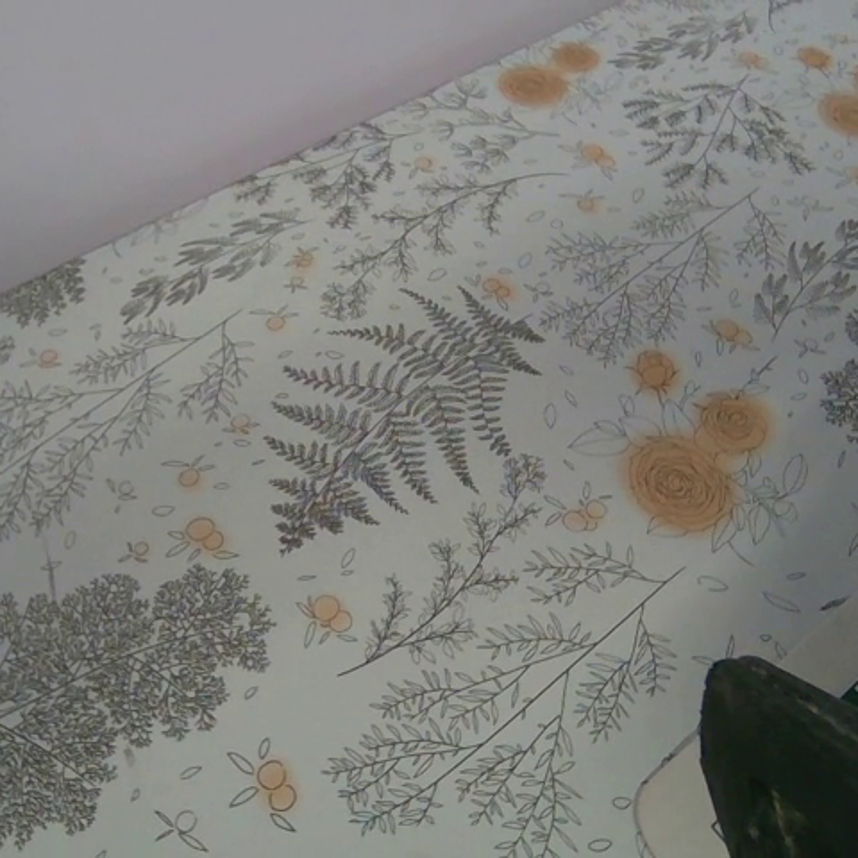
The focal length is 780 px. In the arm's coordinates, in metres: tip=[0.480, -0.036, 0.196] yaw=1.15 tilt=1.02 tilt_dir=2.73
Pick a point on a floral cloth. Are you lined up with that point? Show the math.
Floral cloth: at (340, 496)
Where the gripper would land, going straight down: (348, 850)
Error right in the image ≈ -0.001 m
Error up in the image ≈ 0.128 m
Image right, in the arm's axes = (cos(yaw), sin(yaw)) = (cos(1.15), sin(1.15)) = (0.408, 0.913)
Image up, in the arm's axes = (-sin(yaw), cos(yaw)) = (-0.913, 0.408)
Move = error right × image right + error up × image up = -0.001 × (0.408, 0.913) + 0.128 × (-0.913, 0.408) = (-0.117, 0.051) m
Goal = tip + move = (0.480, -0.036) + (-0.117, 0.051) = (0.363, 0.015) m
Distance to move = √((-0.117)² + 0.051²) = 0.128 m
Lined up (within 0.02 m)? 0.128 ≥ 0.02, so no
